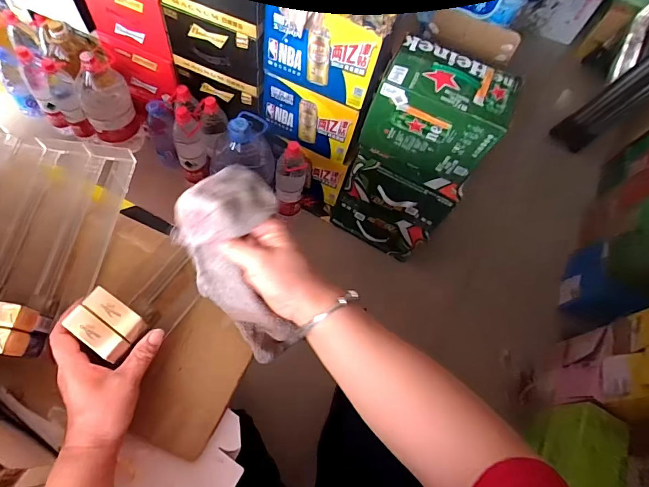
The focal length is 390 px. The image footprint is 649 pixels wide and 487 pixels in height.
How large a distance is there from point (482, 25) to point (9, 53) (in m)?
1.490

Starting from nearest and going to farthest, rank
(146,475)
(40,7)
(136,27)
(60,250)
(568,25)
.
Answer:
(146,475)
(60,250)
(136,27)
(40,7)
(568,25)

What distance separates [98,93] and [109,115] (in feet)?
0.241

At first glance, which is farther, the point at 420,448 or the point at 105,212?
the point at 105,212

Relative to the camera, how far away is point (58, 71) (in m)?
1.106

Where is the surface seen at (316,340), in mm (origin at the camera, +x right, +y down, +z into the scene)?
(-9, 89, 355)

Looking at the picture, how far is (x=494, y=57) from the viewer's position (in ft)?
3.794

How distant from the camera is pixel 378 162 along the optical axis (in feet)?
3.358

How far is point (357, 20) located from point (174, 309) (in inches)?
27.56

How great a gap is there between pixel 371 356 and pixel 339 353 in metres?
0.029

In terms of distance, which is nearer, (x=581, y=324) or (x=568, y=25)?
(x=581, y=324)

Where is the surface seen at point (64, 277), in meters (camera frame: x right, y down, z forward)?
(-0.317, 0.042, 0.439)

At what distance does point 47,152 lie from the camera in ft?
1.641

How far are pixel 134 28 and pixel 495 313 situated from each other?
4.615 feet

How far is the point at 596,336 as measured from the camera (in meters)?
1.052

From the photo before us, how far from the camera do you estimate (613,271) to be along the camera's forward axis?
1124 mm

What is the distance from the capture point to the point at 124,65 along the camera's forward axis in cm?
115.0

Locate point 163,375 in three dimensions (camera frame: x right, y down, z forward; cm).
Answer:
(-18.6, 15.2, 42.7)

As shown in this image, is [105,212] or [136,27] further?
[136,27]

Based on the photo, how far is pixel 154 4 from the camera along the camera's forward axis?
956 millimetres

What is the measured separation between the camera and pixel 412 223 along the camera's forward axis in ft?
3.677

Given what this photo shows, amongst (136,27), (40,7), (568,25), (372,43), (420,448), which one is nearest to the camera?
(420,448)

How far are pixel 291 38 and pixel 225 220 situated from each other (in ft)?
2.369
